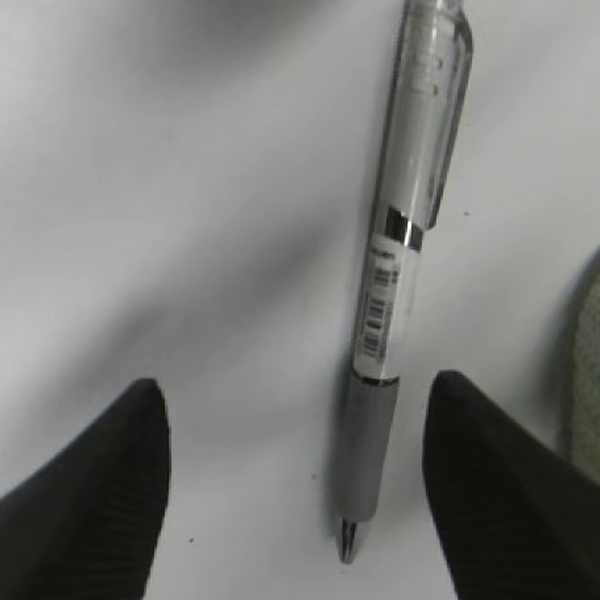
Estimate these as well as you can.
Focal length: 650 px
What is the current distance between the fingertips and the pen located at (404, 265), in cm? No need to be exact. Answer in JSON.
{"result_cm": 4}
